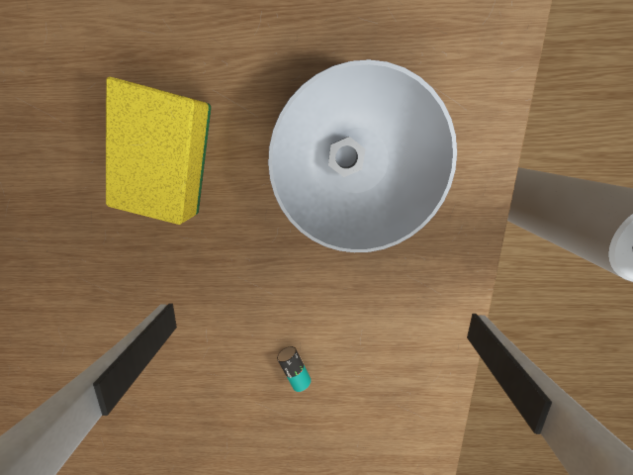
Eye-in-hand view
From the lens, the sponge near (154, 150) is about 25.6 cm away.
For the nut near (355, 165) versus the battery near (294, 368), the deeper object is the battery.
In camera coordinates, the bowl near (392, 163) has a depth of 28.5 cm.
